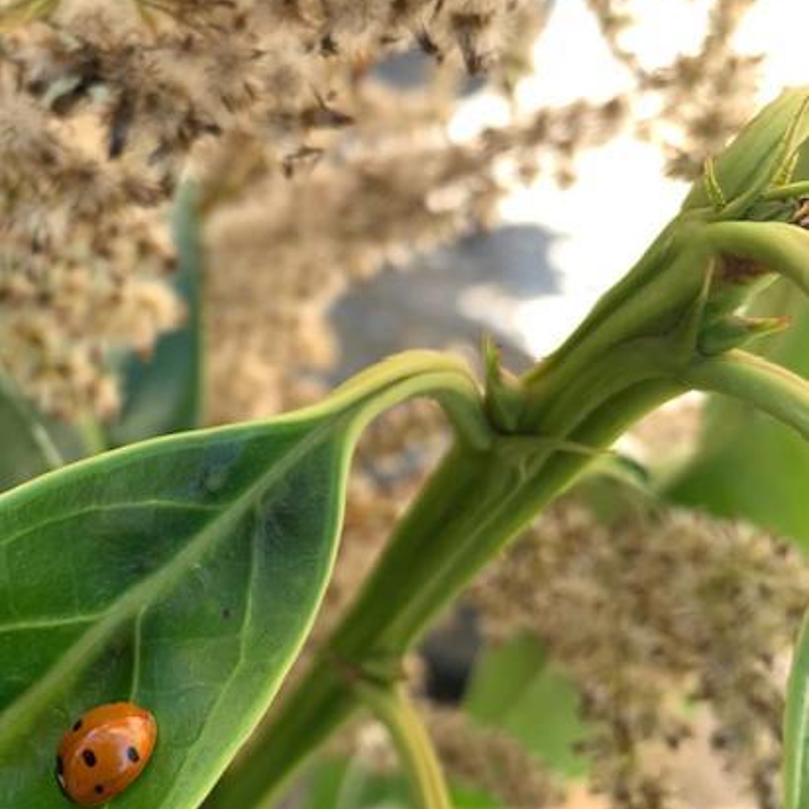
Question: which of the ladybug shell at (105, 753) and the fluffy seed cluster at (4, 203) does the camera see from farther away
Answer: the fluffy seed cluster

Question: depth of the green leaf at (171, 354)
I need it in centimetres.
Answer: 26.6 centimetres

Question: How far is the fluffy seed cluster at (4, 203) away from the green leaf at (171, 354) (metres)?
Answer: 0.066 metres

